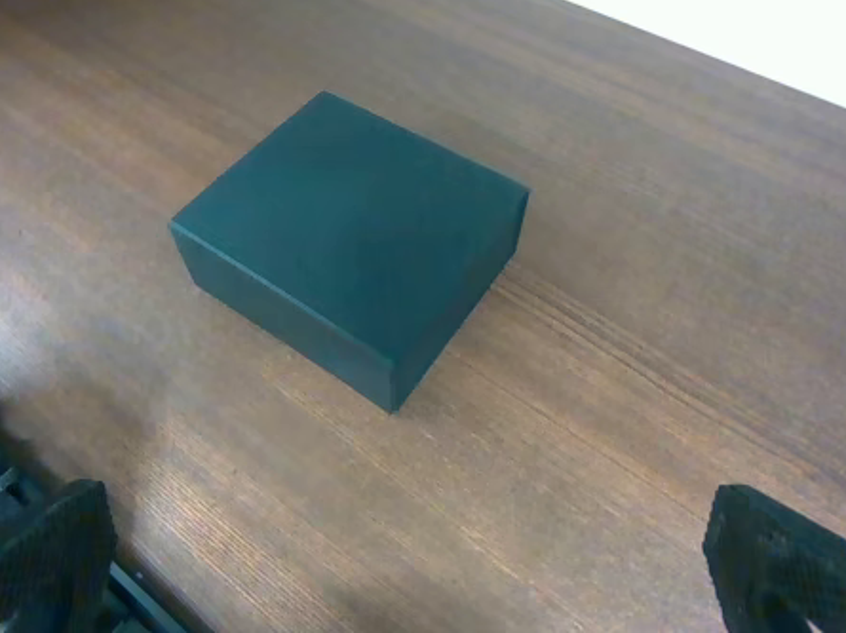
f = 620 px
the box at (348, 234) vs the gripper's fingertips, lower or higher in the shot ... higher
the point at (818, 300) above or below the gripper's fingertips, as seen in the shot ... above
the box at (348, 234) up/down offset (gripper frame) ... 7.8 centimetres down
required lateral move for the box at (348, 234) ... left
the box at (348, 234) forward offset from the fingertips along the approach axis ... 34.9 centimetres
